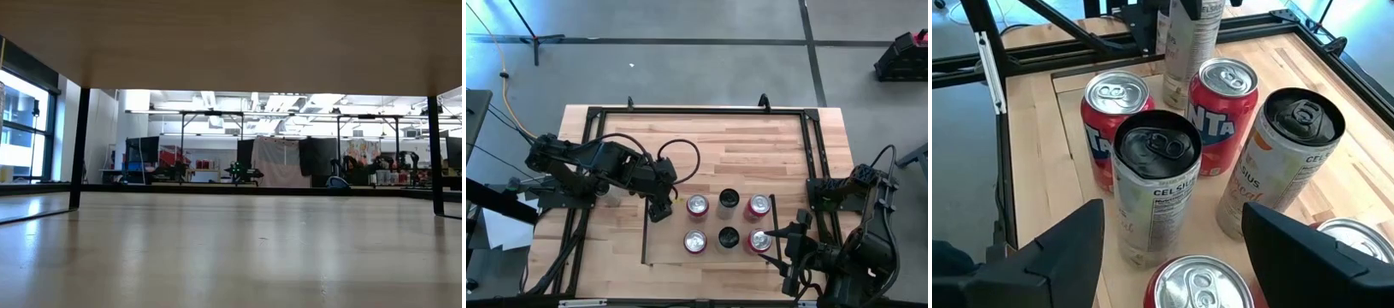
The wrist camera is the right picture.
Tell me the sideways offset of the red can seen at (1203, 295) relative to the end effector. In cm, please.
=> right by 1.7 cm
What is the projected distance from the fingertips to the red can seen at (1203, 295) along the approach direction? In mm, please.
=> 40 mm
